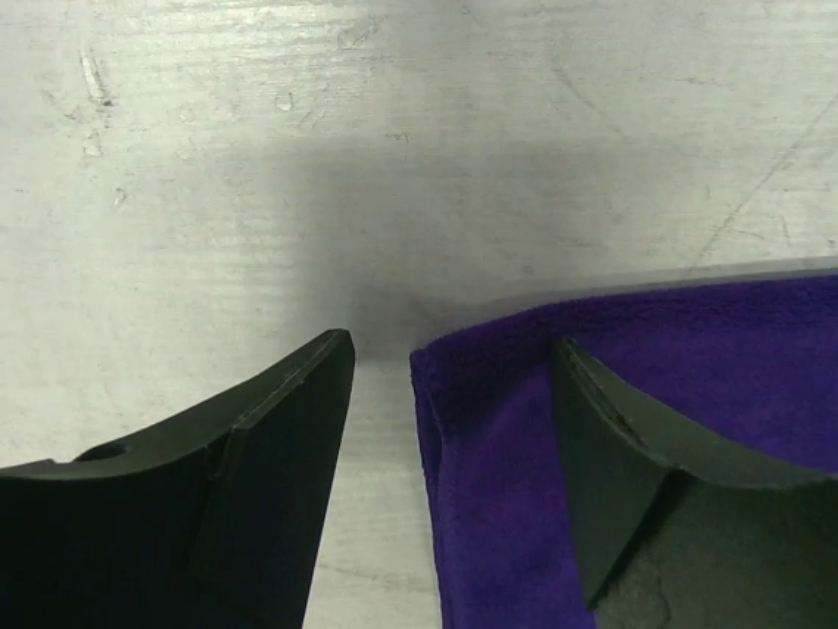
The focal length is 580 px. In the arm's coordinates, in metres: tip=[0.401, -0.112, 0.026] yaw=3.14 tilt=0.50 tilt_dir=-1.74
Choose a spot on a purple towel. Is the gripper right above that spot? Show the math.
Purple towel: pixel (816, 370)
Where the gripper would land: (447, 330)
Gap right in the picture ≈ 0.111 m
Gap up in the picture ≈ -0.018 m
Picture right, in the arm's axes = (cos(yaw), sin(yaw)) = (cos(3.14), sin(3.14)) = (-1.000, 0.002)
Picture up, in the arm's axes = (-sin(yaw), cos(yaw)) = (-0.002, -1.000)
Move = gap right × picture right + gap up × picture up = 0.111 × (-1.000, 0.002) + (-0.018) × (-0.002, -1.000) = (-0.111, 0.018) m
Target = tip + move = (0.401, -0.112) + (-0.111, 0.018) = (0.290, -0.094) m
Distance to move = √((-0.111)² + 0.018²) = 0.112 m
Lined up (within 0.02 m)? 0.112 ≥ 0.02, so no
